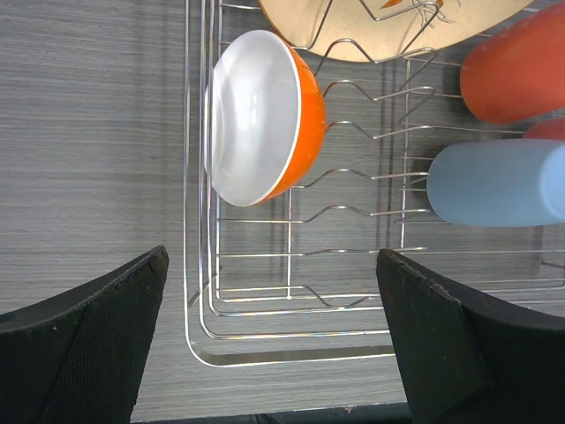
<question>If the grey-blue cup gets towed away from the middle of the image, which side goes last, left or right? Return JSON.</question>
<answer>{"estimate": "left"}</answer>
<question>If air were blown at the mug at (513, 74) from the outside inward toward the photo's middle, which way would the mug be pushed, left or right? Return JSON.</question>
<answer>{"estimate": "left"}</answer>
